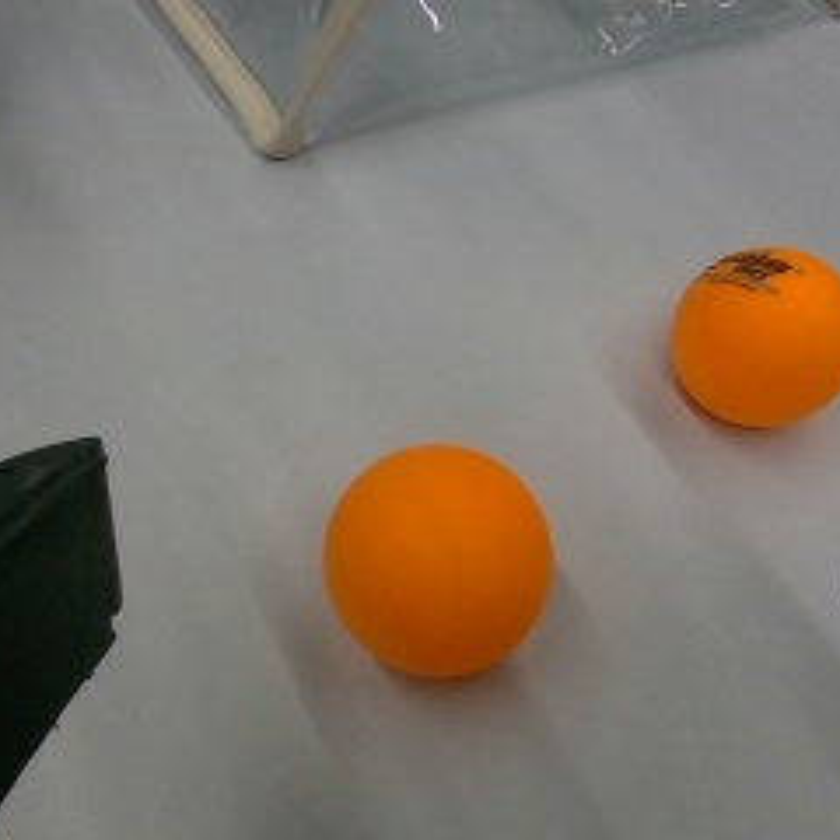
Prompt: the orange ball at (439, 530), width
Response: 0.037 m

